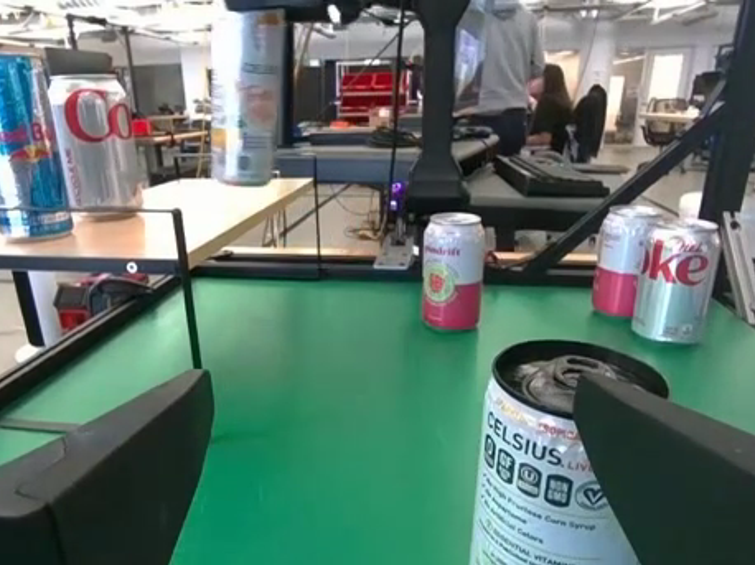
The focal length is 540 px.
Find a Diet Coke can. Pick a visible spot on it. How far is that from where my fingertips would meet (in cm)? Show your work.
Where the fingertips would meet: at (397, 394), depth ≈ 11.0 cm
Diet Coke can: at (681, 257), depth ≈ 51.7 cm
Ahead = object depth - fingertip depth = 51.7 - 11.0 = 40.7 cm
Right of the fingertips ≈ 31.6 cm
Down from the fingertips ≈ -6.1 cm
Distance = √(ahead² + right² + down²) = √(40.7² + 31.6² + (-6.1)²) = 51.9 cm
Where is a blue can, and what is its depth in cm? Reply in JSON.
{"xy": [4, 76], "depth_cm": 36.2}
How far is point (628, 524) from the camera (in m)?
0.09
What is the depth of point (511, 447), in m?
0.17
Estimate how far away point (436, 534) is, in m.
0.32
